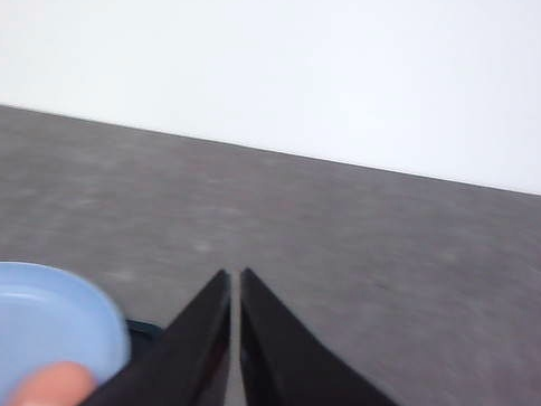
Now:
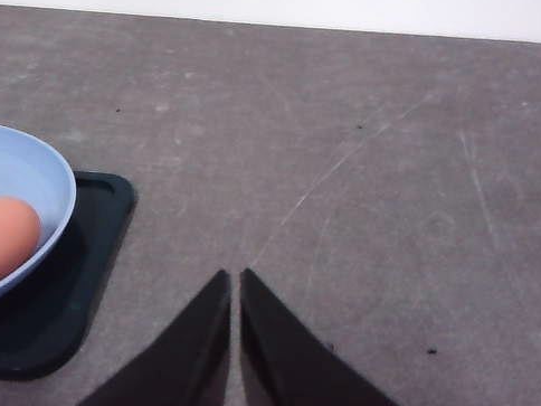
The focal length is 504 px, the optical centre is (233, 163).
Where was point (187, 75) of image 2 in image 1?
[227, 211]
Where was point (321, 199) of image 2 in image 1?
hidden
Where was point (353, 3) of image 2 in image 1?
[383, 146]
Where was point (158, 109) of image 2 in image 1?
[200, 248]
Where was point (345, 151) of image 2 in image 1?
[366, 314]
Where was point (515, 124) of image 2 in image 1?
[526, 296]
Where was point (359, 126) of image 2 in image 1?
[380, 285]
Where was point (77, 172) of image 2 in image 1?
[127, 319]
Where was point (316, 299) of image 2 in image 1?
out of view
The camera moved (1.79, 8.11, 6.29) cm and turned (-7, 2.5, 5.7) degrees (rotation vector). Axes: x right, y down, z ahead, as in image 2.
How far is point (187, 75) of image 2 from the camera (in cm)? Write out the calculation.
Same point in image 1: (227, 211)
Lens distortion: small
Without the rotation = (227, 211) rotated by (7, -2.5, -5.7) degrees = (207, 151)
Disparity in y = 151 - 75 = 76 px
Pixels from centre = 151 - 163 = -12 px
Depth = (focal length · move down - pixels from centre · move ahead) / disparity = (504 · 8.11 - (-12) · 6.29) / 76 = (4087.44 - (-75.48)) / 76 = 4162.92 / 76 = 54.8 cm
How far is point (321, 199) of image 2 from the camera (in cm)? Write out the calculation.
Same point in image 1: hidden, so can't triangulate
Estimated depth ≈ 37.4 cm
